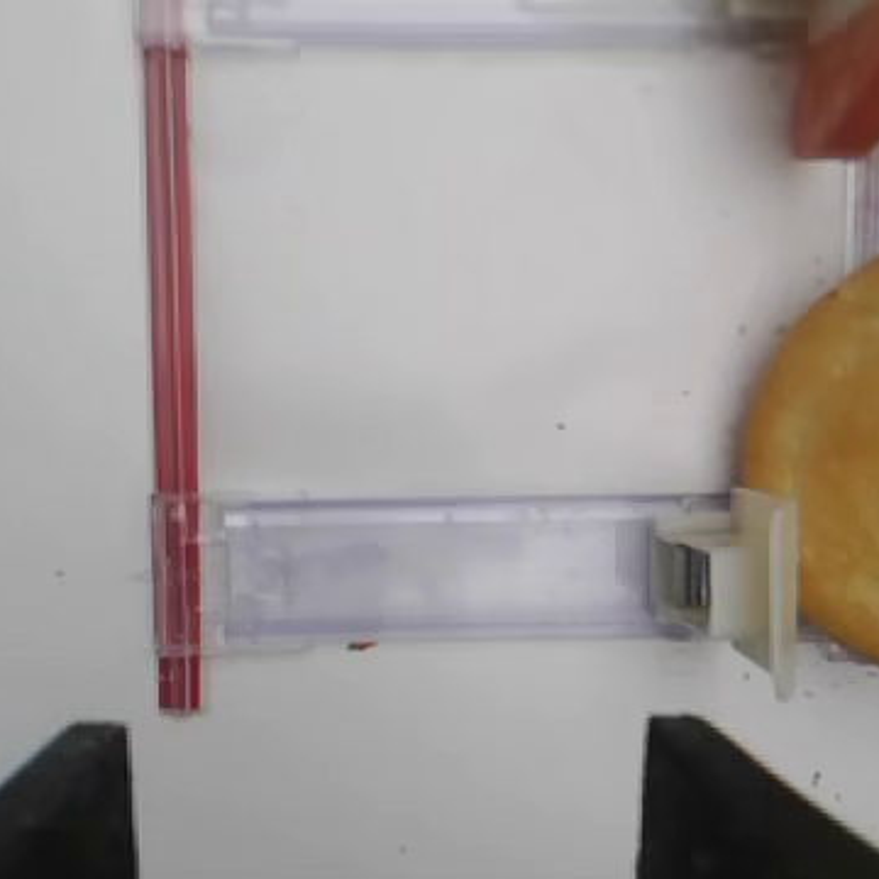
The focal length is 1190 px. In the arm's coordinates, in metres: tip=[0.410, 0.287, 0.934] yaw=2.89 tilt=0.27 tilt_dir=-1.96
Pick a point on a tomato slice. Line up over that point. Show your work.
Tomato slice: pixel (870, 47)
Going straight down, the gripper lands at: (350, 569)
Offset right in the picture ≈ 0.101 m
Offset up in the picture ≈ 0.109 m
Picture right, in the arm's axes = (cos(yaw), sin(yaw)) = (cos(2.89), sin(2.89)) = (-0.969, 0.249)
Picture up, in the arm's axes = (-sin(yaw), cos(yaw)) = (-0.249, -0.969)
Move = offset right · picture right + offset up · picture up = 0.101 · (-0.969, 0.249) + 0.109 · (-0.249, -0.969) = (-0.125, -0.080) m
New position = tip + move = (0.410, 0.287) + (-0.125, -0.080) = (0.285, 0.207) m
Length of the move = √((-0.125)² + (-0.080)²) = 0.148 m
Lined up to begin with (within 0.02 m)? 0.148 ≥ 0.02, so no
